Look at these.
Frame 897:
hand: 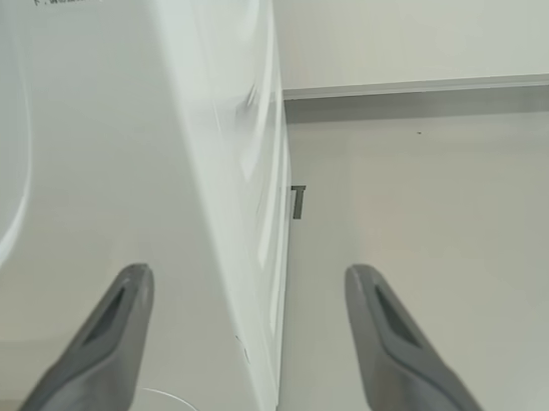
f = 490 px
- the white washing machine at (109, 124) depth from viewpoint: 20.6 cm
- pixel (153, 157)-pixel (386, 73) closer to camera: pixel (153, 157)
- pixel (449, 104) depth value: 85.8 cm
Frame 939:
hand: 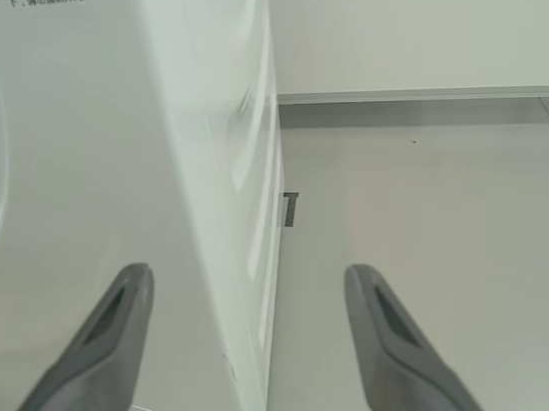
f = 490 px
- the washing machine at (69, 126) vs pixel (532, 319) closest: the washing machine at (69, 126)
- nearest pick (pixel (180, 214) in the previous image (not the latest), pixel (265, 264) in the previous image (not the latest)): pixel (180, 214) in the previous image (not the latest)
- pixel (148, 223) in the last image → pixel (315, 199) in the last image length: 49.5 cm
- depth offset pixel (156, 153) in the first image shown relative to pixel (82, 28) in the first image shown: 3.5 cm
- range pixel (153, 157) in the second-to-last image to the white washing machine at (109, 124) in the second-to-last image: 2.3 cm
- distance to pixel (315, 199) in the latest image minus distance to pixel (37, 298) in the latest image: 44.2 cm
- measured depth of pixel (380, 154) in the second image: 77.6 cm
